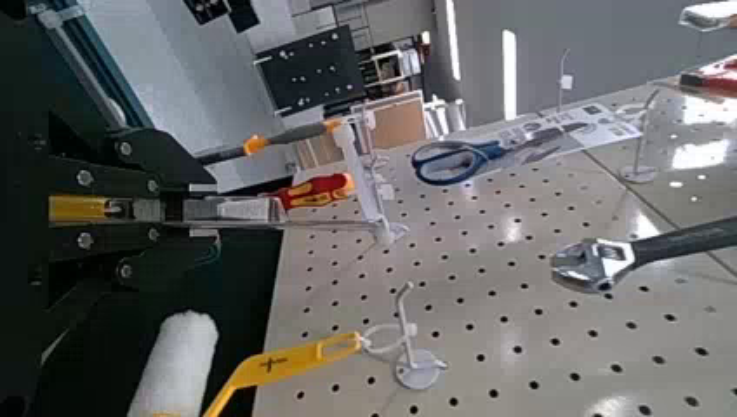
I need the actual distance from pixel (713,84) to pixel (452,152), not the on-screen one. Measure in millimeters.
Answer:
The real-world distance between pixel (713,84) and pixel (452,152) is approximately 266 millimetres.
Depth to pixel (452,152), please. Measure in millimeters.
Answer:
From where the picture was taken, pixel (452,152) is about 386 millimetres away.
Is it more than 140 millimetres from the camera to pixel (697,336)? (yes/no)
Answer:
yes
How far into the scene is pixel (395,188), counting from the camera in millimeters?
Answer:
In camera coordinates, pixel (395,188) has a depth of 504 millimetres.
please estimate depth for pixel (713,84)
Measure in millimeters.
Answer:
Along the camera's viewing axis, pixel (713,84) is 373 millimetres out.
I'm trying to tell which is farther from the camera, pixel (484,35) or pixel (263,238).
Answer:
As for pixel (484,35) and pixel (263,238), the farther away is pixel (484,35).
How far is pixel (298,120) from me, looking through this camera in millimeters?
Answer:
The camera is separated from pixel (298,120) by 4728 millimetres.
